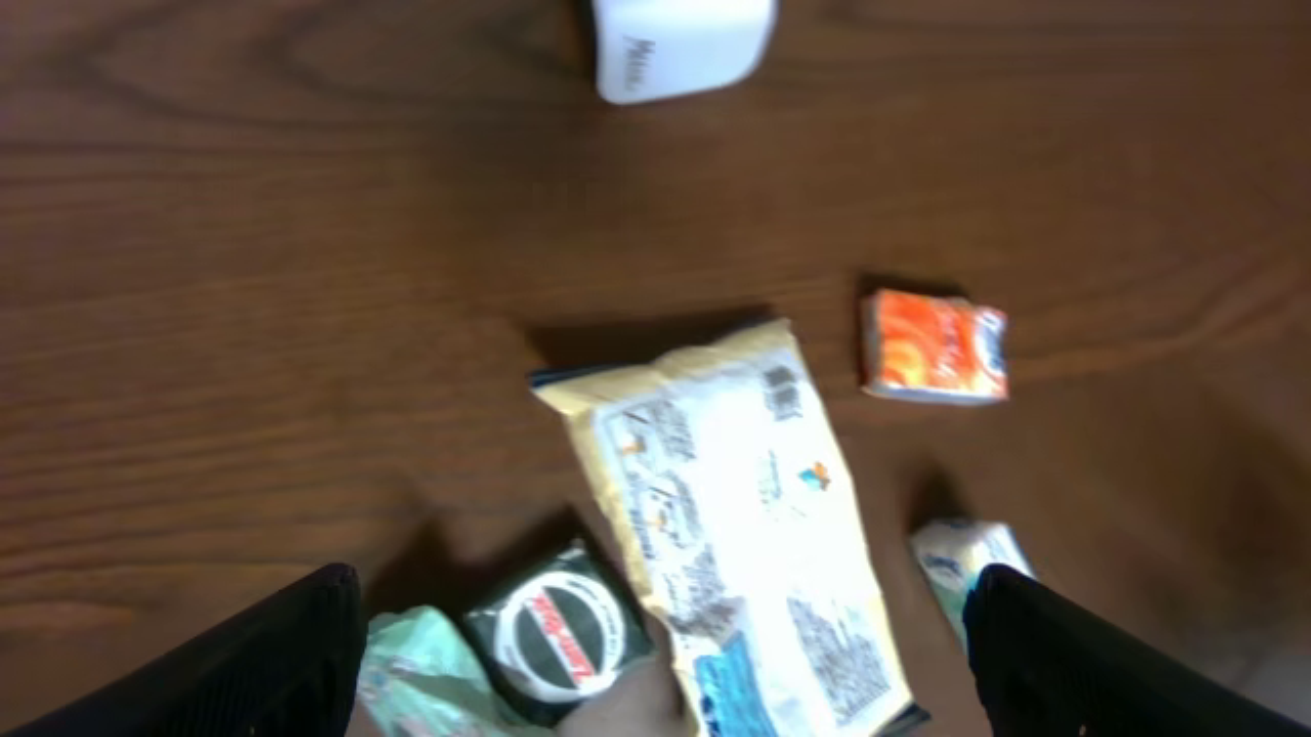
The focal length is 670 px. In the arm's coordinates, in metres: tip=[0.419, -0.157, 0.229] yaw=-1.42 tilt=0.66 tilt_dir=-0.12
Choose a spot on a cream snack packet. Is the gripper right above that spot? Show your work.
Cream snack packet: pixel (699, 428)
Spot straight below the gripper: (557, 519)
Gap right in the image ≈ 0.055 m
Gap up in the image ≈ 0.040 m
Image right, in the arm's axes = (cos(yaw), sin(yaw)) = (cos(-1.42), sin(-1.42)) = (0.150, -0.989)
Image up, in the arm's axes = (-sin(yaw), cos(yaw)) = (0.989, 0.150)
Move = gap right · image right + gap up · image up = 0.055 · (0.150, -0.989) + 0.040 · (0.989, 0.150) = (0.048, -0.048) m
New position = tip + move = (0.419, -0.157) + (0.048, -0.048) = (0.467, -0.205) m
Distance to move = √(0.048² + (-0.048)²) = 0.068 m
Lined up (within 0.02 m)? 0.068 ≥ 0.02, so no
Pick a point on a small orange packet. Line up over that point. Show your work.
Small orange packet: pixel (935, 361)
Spot straight below the gripper: (557, 519)
Gap right in the image ≈ 0.183 m
Gap up in the image ≈ 0.080 m
Image right, in the arm's axes = (cos(yaw), sin(yaw)) = (cos(-1.42), sin(-1.42)) = (0.150, -0.989)
Image up, in the arm's axes = (-sin(yaw), cos(yaw)) = (0.989, 0.150)
Move = gap right · image right + gap up · image up = 0.183 · (0.150, -0.989) + 0.080 · (0.989, 0.150) = (0.107, -0.169) m
New position = tip + move = (0.419, -0.157) + (0.107, -0.169) = (0.526, -0.326) m
Distance to move = √(0.107² + (-0.169)²) = 0.200 m
Lined up to begin with (within 0.02 m)? 0.200 ≥ 0.02, so no
